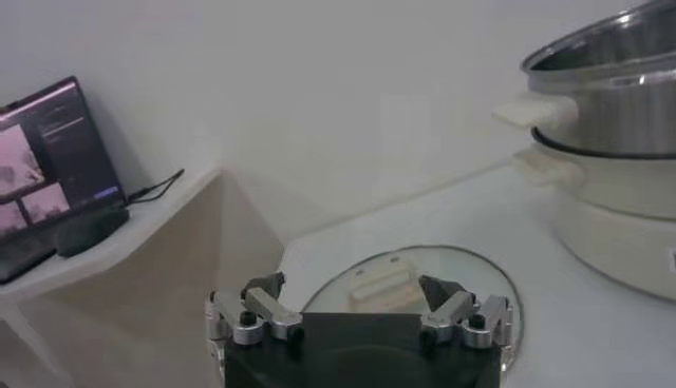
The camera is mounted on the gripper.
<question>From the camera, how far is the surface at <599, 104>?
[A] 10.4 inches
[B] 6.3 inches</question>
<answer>A</answer>
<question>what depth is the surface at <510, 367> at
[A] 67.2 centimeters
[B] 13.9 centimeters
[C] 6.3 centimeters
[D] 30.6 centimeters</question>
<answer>D</answer>
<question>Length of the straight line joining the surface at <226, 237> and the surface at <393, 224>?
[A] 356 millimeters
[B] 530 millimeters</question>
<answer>A</answer>
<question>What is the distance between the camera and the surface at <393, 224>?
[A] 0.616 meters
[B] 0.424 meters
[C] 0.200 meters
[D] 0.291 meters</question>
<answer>A</answer>
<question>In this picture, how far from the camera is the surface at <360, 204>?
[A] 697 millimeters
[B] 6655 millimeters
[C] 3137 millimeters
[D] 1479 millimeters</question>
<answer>A</answer>
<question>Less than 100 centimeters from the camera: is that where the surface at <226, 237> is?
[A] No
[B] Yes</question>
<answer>B</answer>
